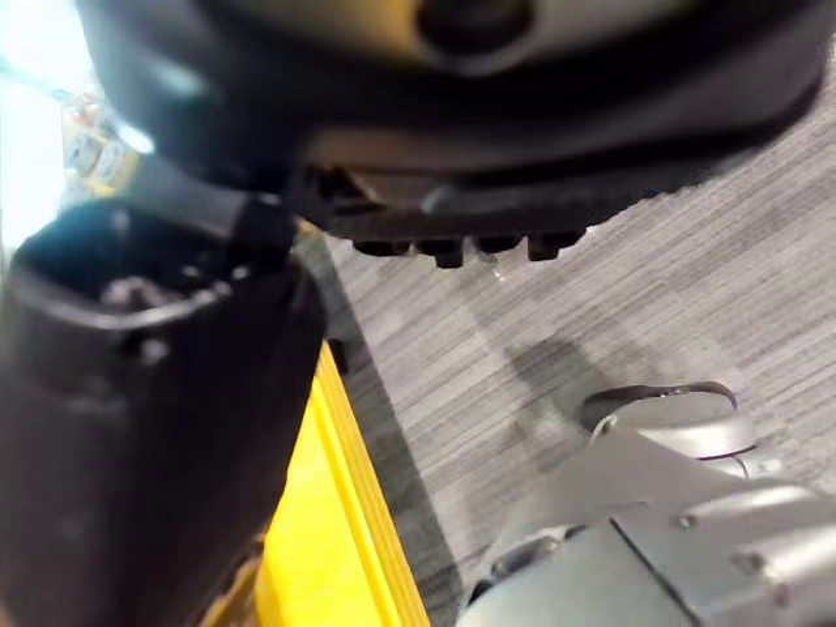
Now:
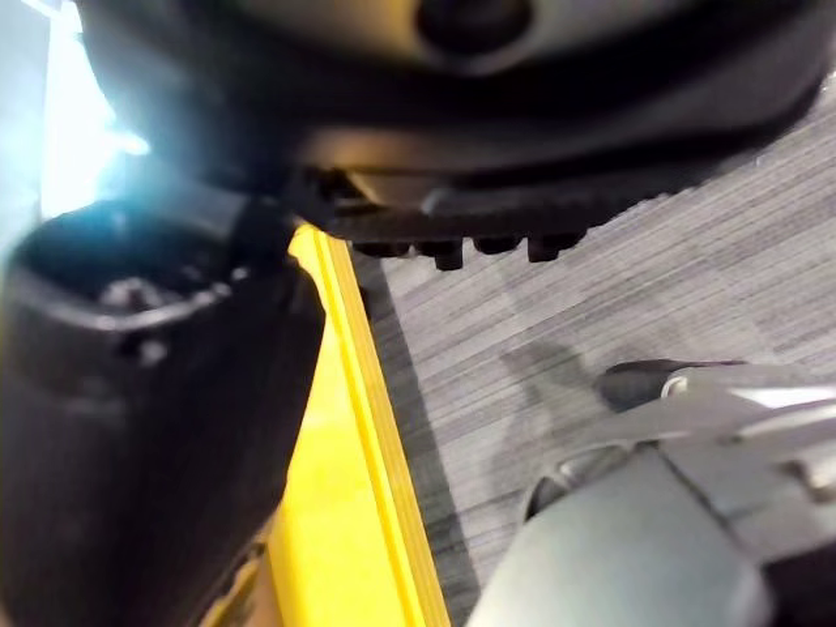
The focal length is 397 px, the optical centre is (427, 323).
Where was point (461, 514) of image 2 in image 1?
[460, 563]
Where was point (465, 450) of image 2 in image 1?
[455, 496]
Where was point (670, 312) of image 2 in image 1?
[636, 338]
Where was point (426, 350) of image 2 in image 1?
[407, 398]
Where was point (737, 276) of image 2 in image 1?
[693, 297]
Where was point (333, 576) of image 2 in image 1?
out of view
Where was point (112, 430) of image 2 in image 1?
on the gripper
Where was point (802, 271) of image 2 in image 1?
[754, 286]
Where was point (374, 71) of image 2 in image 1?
on the gripper
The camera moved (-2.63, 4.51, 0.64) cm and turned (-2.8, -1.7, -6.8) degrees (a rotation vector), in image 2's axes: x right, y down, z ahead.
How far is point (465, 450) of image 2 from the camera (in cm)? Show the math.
In image 1: (455, 496)
Lens distortion: small
With the camera's turn undone = (455, 496) rotated by (2.8, 1.7, 6.8) degrees = (447, 476)
Disparity in y = 476 − 450 = 26 px
Pixels from centre = 476 − 323 = 153 px
Depth = (focal length × move down − pixels from centre × move ahead) ÷ disparity = (397 × 4.51 − 153 × 0.64) ÷ 26 = (1790.47 − 97.92) ÷ 26 = 1692.55 ÷ 26 = 65.1 cm
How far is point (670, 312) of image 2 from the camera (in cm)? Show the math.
In image 1: (636, 338)
Lens distortion: small
With the camera's turn undone = (636, 338) rotated by (2.8, 1.7, 6.8) degrees = (649, 344)
Disparity in y = 344 − 312 = 32 px
Pixels from centre = 344 − 323 = 21 px
Depth = (focal length × move down − pixels from centre × move ahead) ÷ disparity = (397 × 4.51 − 21 × 0.64) ÷ 32 = (1790.47 − 13.44) ÷ 32 = 1777.03 ÷ 32 = 55.5 cm
